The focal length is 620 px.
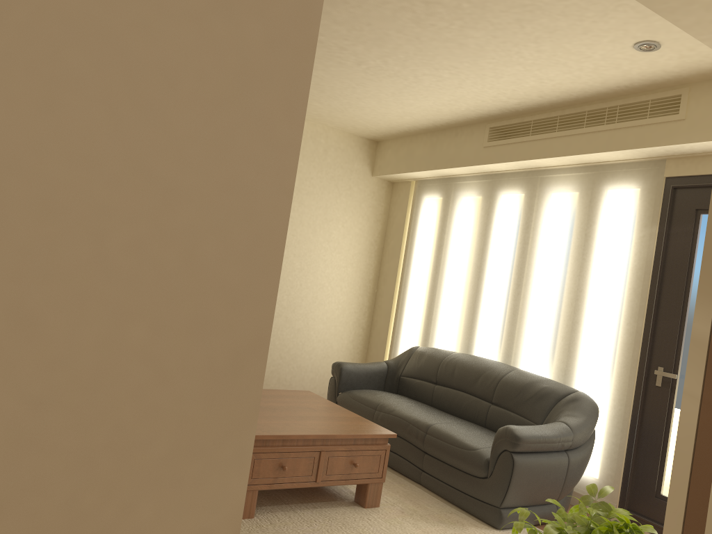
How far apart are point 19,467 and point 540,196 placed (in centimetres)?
517

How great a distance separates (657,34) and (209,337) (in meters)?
3.60

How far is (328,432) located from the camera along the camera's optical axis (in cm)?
370

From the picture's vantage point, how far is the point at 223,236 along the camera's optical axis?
0.56 meters

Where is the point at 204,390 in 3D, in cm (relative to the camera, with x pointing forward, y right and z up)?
(56, -14, -11)

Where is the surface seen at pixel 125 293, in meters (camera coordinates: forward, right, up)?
(0.52, -0.19, -0.02)

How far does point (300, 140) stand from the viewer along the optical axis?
599mm

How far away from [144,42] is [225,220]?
0.16 meters

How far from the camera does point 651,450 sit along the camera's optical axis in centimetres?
419

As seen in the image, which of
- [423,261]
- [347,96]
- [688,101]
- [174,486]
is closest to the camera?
[174,486]

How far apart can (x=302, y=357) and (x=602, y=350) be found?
3208 mm

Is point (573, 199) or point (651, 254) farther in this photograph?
point (573, 199)

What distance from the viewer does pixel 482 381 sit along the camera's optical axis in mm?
4951

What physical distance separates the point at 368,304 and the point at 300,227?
124 centimetres

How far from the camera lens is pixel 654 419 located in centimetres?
420

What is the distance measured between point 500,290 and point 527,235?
547 mm

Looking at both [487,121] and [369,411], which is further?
[487,121]

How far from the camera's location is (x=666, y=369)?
418 centimetres

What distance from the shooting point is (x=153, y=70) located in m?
0.52

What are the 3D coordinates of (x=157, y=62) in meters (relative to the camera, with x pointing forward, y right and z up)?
(0.52, -0.17, 0.17)

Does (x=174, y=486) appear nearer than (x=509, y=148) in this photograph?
Yes

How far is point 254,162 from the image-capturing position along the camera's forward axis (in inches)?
22.6

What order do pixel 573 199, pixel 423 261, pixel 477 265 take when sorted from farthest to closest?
pixel 423 261 → pixel 477 265 → pixel 573 199
